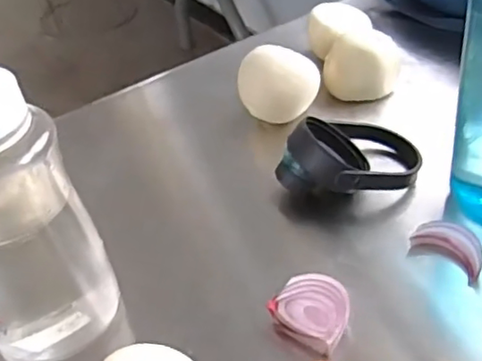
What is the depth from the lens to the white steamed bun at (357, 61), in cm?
69.2
